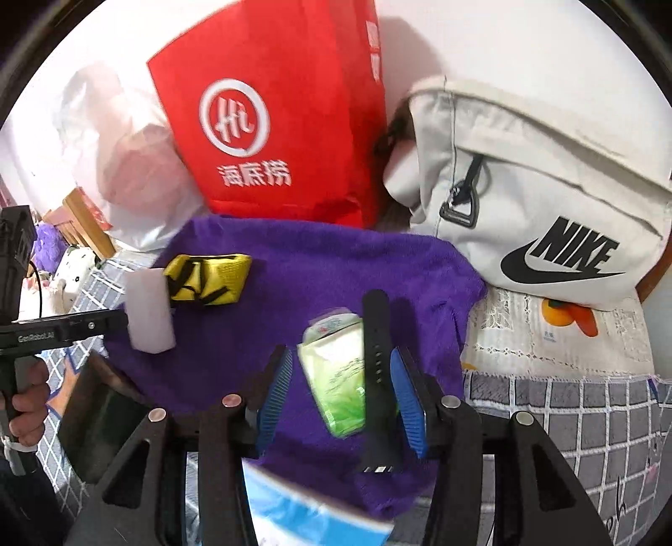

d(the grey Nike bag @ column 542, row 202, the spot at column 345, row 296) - 18.9 centimeters.
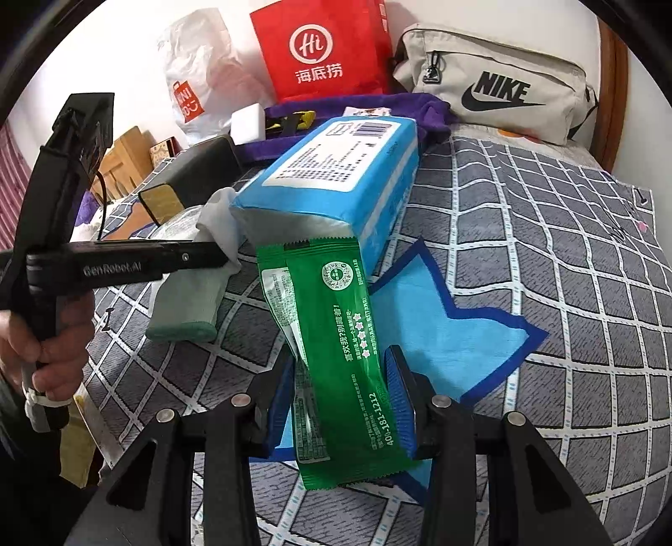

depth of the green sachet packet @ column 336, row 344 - 11.2 centimeters.
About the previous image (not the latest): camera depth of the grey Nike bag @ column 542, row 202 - 14.6 centimeters.
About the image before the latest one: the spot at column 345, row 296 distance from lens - 23.4 centimeters.
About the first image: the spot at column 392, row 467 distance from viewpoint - 11.9 centimeters.
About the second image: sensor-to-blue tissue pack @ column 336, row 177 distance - 14.0 centimeters.
